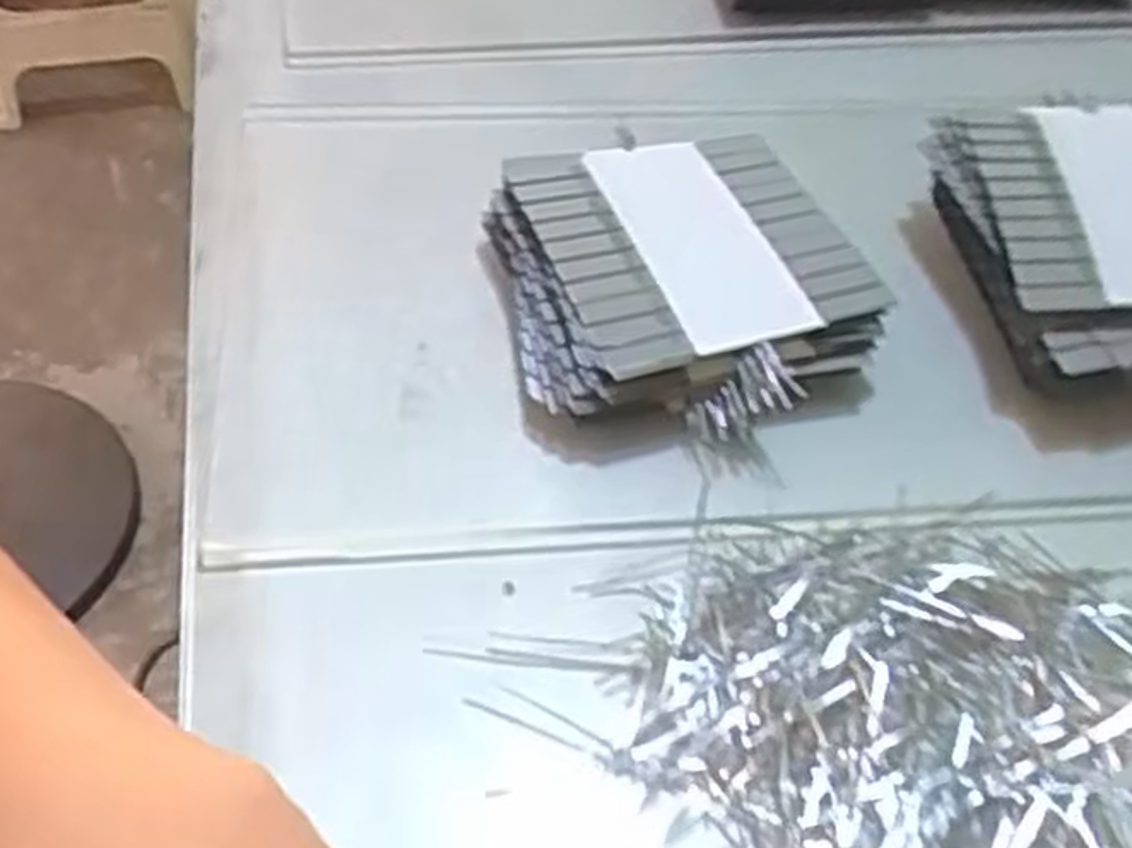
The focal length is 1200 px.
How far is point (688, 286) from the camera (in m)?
0.307
